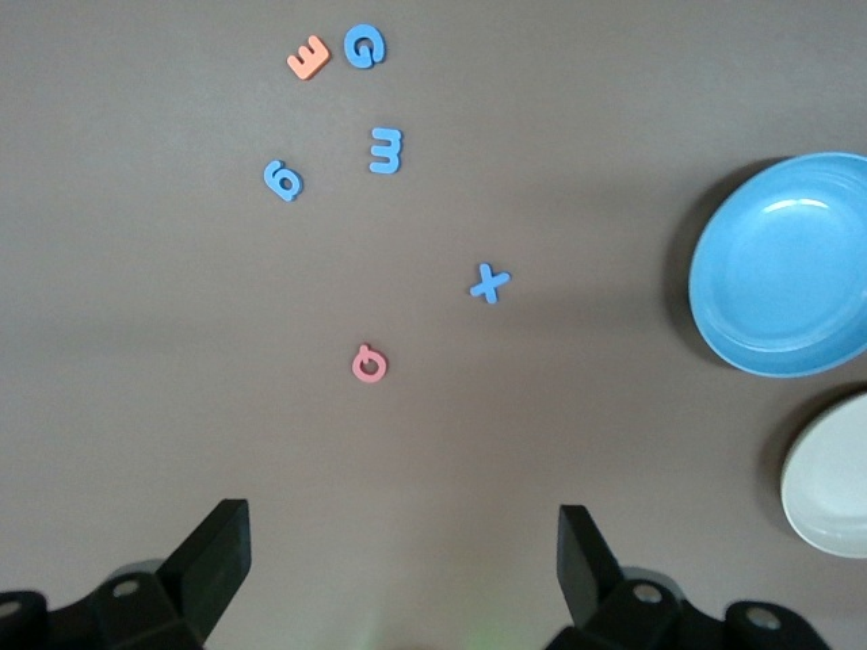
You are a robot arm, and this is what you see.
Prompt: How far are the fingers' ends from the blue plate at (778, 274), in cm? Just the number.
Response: 44.2

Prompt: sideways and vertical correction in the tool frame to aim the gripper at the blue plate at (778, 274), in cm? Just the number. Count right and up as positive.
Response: (31.0, 8.6)

